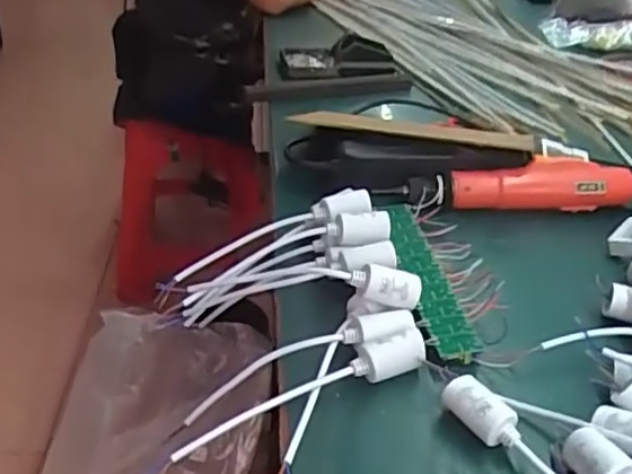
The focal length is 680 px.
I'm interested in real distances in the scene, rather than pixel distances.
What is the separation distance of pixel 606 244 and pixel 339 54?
614 millimetres

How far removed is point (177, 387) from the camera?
899 mm

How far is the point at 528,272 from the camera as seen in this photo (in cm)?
71.3

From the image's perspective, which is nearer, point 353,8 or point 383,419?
point 383,419

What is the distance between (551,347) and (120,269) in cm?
154.8

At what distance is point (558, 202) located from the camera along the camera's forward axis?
0.711m

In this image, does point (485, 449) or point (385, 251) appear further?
point (385, 251)

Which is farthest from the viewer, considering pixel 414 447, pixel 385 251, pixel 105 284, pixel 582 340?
pixel 105 284

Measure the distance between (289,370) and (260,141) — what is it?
65.3 centimetres

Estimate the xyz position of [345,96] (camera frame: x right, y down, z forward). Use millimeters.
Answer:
(43, -201, 977)

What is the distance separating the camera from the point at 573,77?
1111 millimetres

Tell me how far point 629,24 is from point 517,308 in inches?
28.20

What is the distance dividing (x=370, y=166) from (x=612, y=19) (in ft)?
2.434

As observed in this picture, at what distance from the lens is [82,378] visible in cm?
91.9

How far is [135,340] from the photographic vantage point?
0.876m

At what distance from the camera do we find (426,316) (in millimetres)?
547

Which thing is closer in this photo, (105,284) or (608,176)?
(608,176)

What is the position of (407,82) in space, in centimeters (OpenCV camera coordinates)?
(14.5, -24.3, 107.7)

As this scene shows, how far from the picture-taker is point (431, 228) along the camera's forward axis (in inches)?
26.85

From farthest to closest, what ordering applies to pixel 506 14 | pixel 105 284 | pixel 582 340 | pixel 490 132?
pixel 105 284 → pixel 506 14 → pixel 490 132 → pixel 582 340

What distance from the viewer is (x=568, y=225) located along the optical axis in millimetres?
707

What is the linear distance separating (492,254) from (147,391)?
479 mm

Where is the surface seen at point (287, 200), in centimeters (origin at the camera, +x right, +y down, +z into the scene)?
(-3.4, -4.4, 81.2)
